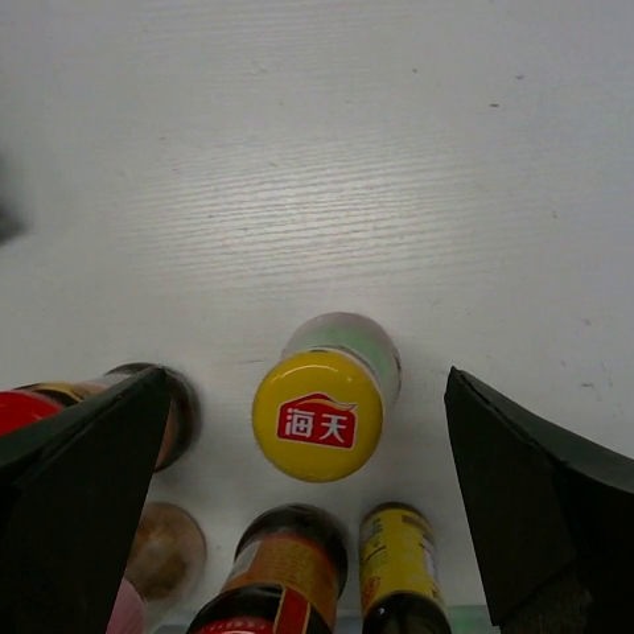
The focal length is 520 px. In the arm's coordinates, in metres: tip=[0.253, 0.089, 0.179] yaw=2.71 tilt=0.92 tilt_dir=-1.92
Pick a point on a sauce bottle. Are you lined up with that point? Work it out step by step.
Sauce bottle: at (402, 601)
Where the gripper would land if it went straight down: (305, 382)
Error right in the picture ≈ 0.031 m
Error up in the picture ≈ -0.095 m
Picture right, in the arm's axes = (cos(yaw), sin(yaw)) = (cos(2.71), sin(2.71)) = (-0.908, 0.418)
Picture up, in the arm's axes = (-sin(yaw), cos(yaw)) = (-0.418, -0.908)
Move = error right * picture right + error up * picture up = 0.031 * (-0.908, 0.418) + (-0.095) * (-0.418, -0.908) = (0.012, 0.099) m
Goal = tip + move = (0.253, 0.089) + (0.012, 0.099) = (0.265, 0.188) m
Distance to move = sqrt(0.012^2 + 0.099^2) = 0.100 m
Lined up (within 0.02 m)? 0.100 >= 0.02, so no
